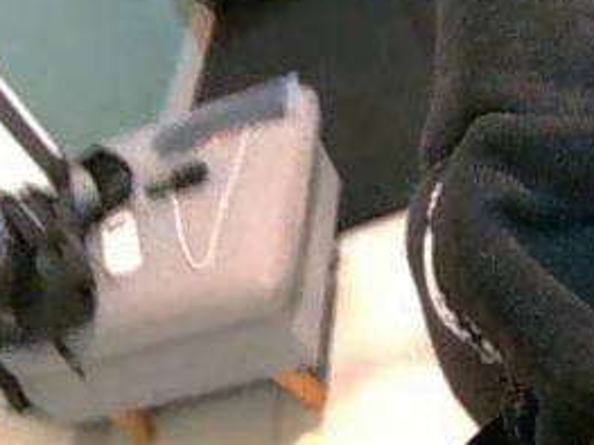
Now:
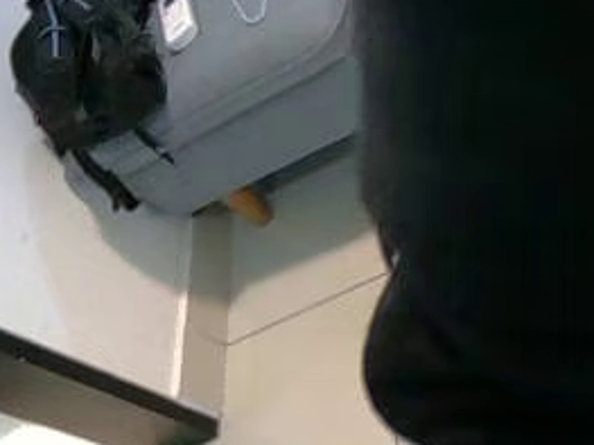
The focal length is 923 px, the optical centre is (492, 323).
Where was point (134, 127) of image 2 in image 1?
[54, 337]
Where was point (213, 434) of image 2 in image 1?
out of view
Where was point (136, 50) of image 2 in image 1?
[79, 269]
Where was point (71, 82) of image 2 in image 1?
[6, 287]
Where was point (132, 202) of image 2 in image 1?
[23, 404]
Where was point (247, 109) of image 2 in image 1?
[171, 341]
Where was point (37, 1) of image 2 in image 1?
out of view
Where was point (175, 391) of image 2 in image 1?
out of view
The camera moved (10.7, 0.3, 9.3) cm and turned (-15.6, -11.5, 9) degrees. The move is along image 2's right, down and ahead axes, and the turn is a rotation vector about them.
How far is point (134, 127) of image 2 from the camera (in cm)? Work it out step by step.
In image 1: (54, 337)
Lens distortion: small
Without the rotation = (54, 337) rotated by (15.6, 11.5, -9) degrees = (245, 141)
Disparity in x = 245 - 134 = 111 px
Pixels from centre = 245 - 492 = -247 px
Depth = (focal length · move right - pixels from centre · move ahead) / disparity = (923 · 10.7 - (-247) · 9.3) / 111 = (9876.1 - (-2297.1)) / 111 = 12173.2 / 111 = 109.7 cm
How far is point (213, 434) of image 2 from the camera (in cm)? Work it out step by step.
In image 1: out of view, so can't triangulate
Depth by eye ≈ 127.3 cm
